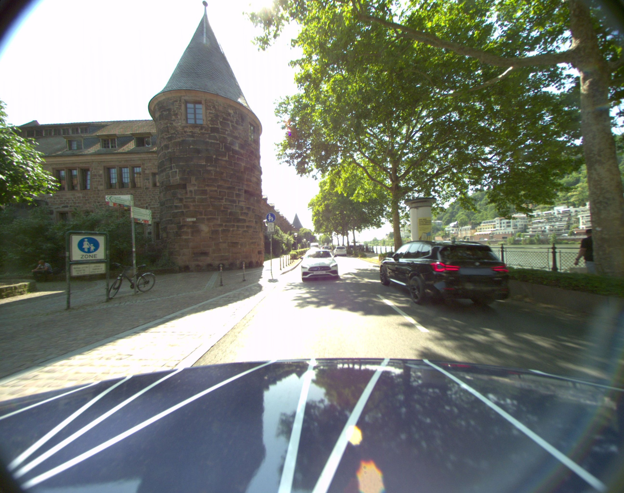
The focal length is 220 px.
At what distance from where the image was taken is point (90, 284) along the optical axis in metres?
11.5

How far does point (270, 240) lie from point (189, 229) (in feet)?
65.5

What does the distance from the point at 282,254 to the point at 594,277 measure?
39956 mm

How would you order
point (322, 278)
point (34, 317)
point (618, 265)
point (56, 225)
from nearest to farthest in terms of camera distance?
point (618, 265)
point (34, 317)
point (322, 278)
point (56, 225)

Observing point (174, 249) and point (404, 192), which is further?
point (404, 192)

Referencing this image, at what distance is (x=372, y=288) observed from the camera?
27.0ft

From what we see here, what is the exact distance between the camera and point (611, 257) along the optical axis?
484cm

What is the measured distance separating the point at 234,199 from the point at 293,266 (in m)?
7.16

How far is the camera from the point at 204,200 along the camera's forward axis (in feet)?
46.4

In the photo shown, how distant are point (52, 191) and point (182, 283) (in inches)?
243

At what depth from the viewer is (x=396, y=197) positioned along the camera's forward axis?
17.2 m

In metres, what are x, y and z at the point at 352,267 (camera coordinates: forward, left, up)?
(16.86, -3.01, -1.41)

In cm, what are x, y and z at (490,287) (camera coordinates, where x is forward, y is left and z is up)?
(402, -325, -70)

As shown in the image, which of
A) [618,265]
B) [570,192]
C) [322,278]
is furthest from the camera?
[570,192]

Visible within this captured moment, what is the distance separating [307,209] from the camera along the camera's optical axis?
52.2 metres

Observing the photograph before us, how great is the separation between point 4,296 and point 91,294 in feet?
7.83

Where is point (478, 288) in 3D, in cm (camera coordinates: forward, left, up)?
(402, -303, -72)

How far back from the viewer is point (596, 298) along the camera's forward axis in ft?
14.8

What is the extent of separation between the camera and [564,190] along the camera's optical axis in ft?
41.2

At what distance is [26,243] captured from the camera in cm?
1372

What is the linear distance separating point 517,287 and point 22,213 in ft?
95.4

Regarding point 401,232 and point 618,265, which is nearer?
point 618,265

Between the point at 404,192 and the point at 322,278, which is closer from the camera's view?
the point at 322,278
